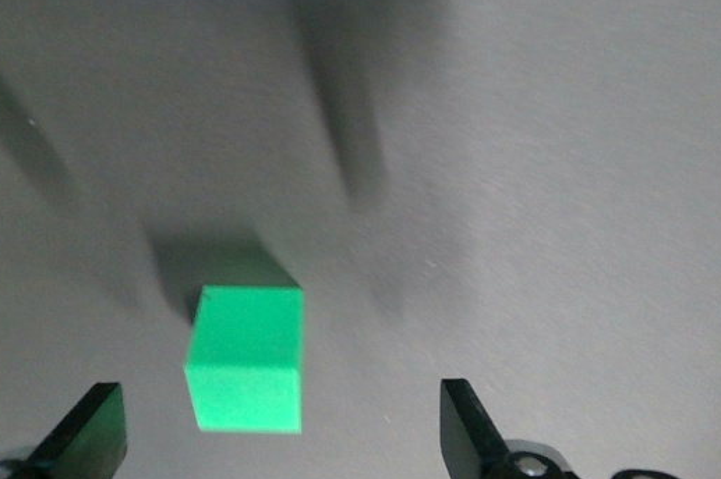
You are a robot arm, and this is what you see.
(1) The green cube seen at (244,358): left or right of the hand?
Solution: left
